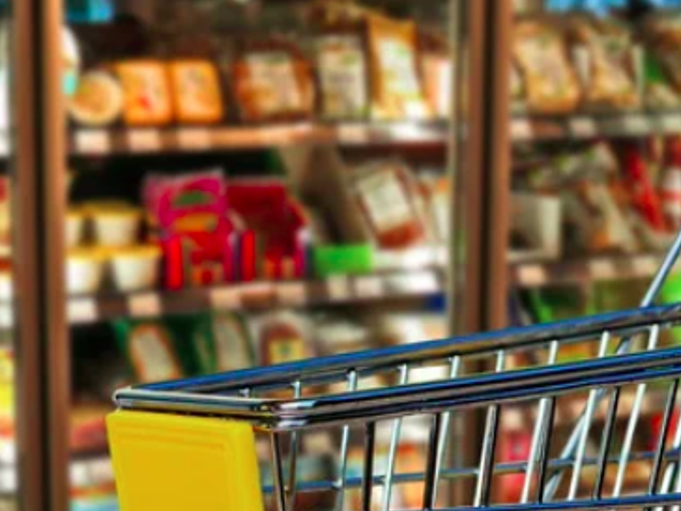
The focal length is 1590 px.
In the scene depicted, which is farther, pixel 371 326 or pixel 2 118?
pixel 371 326

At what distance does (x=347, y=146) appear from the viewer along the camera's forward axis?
3302 mm

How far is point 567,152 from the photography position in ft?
11.5

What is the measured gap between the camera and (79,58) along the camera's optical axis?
291 cm

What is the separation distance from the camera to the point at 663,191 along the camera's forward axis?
3.55 meters

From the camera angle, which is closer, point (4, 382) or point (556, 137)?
point (4, 382)

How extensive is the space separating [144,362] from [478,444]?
0.64 m

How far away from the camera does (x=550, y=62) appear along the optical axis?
3325 millimetres

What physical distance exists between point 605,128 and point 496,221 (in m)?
0.46

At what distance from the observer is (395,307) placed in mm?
3338

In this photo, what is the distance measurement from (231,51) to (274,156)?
0.80 feet

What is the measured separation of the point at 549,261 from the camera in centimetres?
330

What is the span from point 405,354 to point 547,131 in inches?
80.6

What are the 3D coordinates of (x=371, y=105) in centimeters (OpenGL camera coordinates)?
(6, 30, -314)

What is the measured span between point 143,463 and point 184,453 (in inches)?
1.4

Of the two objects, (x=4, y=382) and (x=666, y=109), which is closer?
(x=4, y=382)

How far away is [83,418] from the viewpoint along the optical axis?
2898 millimetres

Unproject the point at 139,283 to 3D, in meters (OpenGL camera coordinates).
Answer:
(-0.36, -0.05, -2.87)

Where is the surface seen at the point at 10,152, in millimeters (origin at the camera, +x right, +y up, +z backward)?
(-547, 170, -2626)

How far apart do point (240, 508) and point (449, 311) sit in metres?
2.09

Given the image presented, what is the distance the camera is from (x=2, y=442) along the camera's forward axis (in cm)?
284
